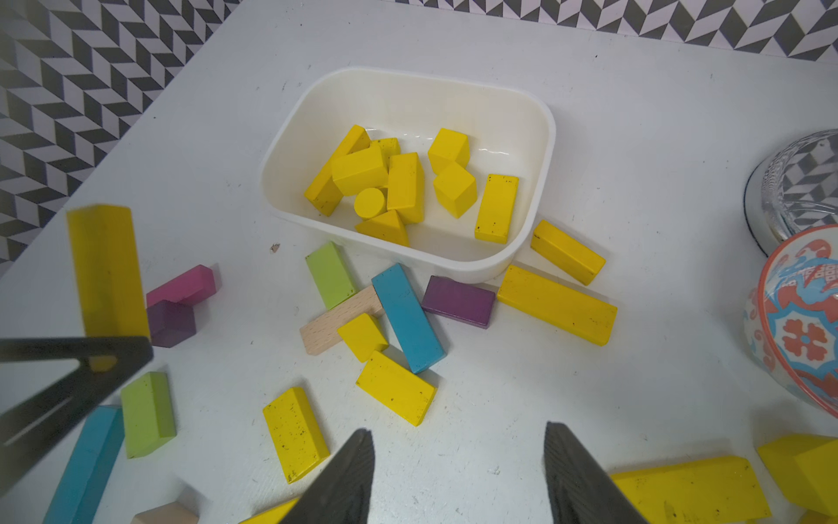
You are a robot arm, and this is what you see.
Which lateral side of the fingertips, as seen in the photo, is the short yellow block at 394,386 on?
Answer:
Left.
quick check: the yellow brick at 289,417 to the left of gripper? (Y/N)
Answer:
Y.
Picture the gripper moving 0.3 m forward the way it points: would its fingertips end up past the short yellow block at 394,386? (Y/N)
Answer:
Y.
